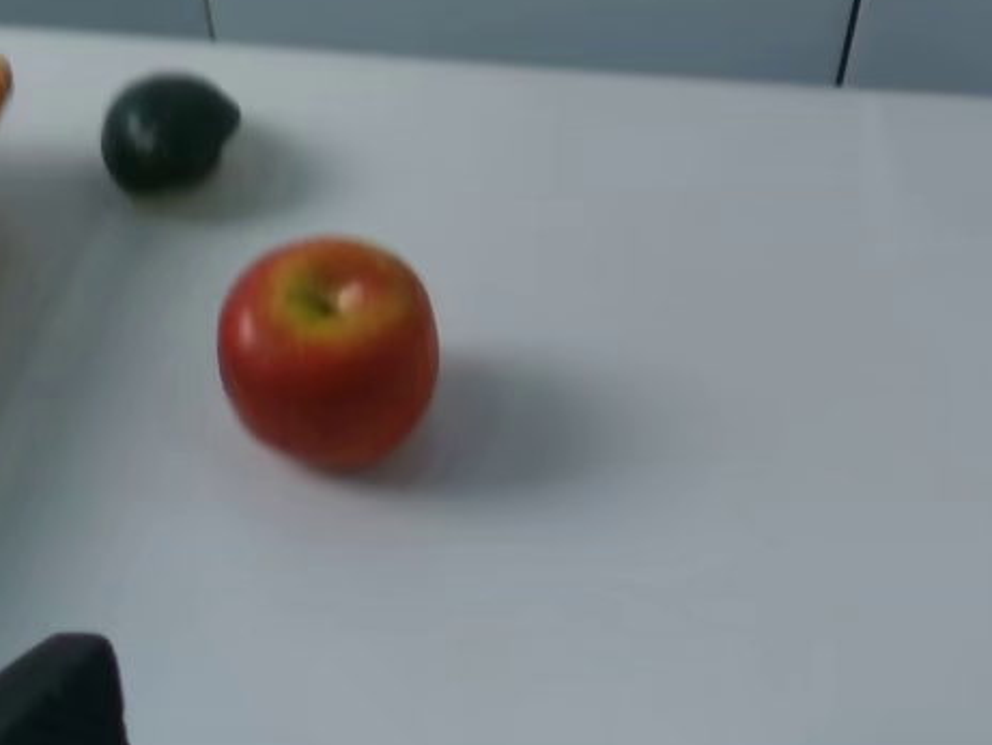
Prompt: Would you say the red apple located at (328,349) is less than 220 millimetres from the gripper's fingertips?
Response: nope

